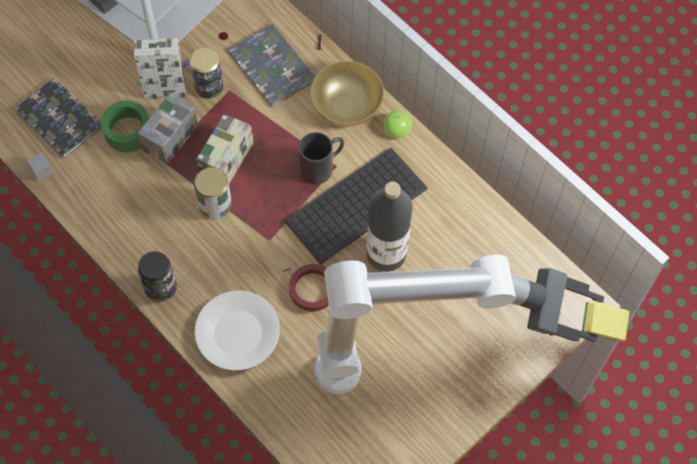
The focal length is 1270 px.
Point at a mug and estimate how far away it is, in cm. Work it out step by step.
Location: (317, 156)
Endpoints: (312, 184), (324, 134)
Apparent span = √((324 − 312)² + (184 − 134)²) = 51 px
Physical span ≈ 11.5 cm
Distance = focal length × physical span ÷ apparent span = 1270 × 11.5 ÷ 51 = 286.4 cm
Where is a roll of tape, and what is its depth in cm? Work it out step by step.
Location: (119, 114)
Endpoints: (116, 150), (130, 101)
Apparent span = √((130 − 116)² + (150 − 101)²) = 51 px
Physical span ≈ 11.8 cm
Distance = focal length × physical span ÷ apparent span = 1270 × 11.8 ÷ 51 = 293.8 cm
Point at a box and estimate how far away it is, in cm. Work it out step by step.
Location: (168, 128)
Endpoints: (148, 154), (188, 103)
Apparent span = √((188 − 148)² + (154 − 103)²) = 65 px
Physical span ≈ 14.5 cm
Distance = focal length × physical span ÷ apparent span = 1270 × 14.5 ÷ 65 = 283.3 cm
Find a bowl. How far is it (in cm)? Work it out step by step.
Location: (347, 93)
Endpoints: (311, 93), (383, 93)
Apparent span = 383 − 311 = 72 px
Physical span ≈ 16.6 cm
Distance = focal length × physical span ÷ apparent span = 1270 × 16.6 ÷ 72 = 292.8 cm
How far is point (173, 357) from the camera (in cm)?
354.4
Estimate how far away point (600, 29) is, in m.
4.030
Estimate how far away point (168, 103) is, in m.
2.820
